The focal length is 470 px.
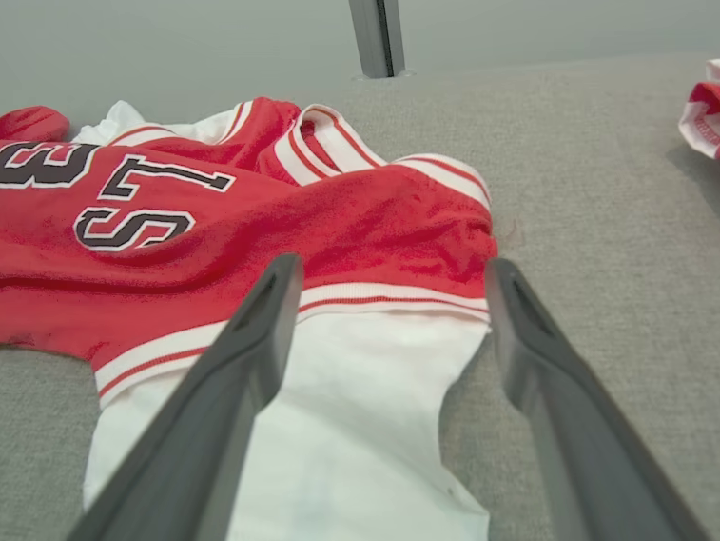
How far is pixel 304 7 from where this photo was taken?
611 mm

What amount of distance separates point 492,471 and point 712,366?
0.087 m

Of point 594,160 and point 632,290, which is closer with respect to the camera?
point 632,290

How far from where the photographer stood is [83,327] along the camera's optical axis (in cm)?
20.8

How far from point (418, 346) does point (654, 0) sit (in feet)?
2.024

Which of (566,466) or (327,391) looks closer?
(566,466)

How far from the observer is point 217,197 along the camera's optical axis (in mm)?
225

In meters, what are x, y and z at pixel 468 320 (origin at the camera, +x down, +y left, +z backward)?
(0.018, -0.040, -0.169)

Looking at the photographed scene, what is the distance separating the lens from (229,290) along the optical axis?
0.212 meters

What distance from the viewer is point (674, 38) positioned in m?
0.548

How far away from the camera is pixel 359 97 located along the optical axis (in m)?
0.357

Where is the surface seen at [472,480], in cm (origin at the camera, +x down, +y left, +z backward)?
(6.6, -3.6, -14.8)

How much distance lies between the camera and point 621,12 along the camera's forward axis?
0.541 meters

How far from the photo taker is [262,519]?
151mm

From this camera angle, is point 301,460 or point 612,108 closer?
point 301,460

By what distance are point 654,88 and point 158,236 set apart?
0.320 metres

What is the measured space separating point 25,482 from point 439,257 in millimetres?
177

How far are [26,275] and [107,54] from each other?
0.626 meters

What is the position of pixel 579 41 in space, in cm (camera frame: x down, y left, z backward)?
(-30.4, -29.1, -57.6)

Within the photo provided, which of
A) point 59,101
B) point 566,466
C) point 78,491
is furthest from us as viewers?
point 59,101

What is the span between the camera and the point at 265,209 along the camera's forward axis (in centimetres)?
20.3

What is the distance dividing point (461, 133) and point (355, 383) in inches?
7.36

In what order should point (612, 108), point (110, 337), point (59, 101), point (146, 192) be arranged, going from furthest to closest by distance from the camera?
point (59, 101), point (612, 108), point (146, 192), point (110, 337)
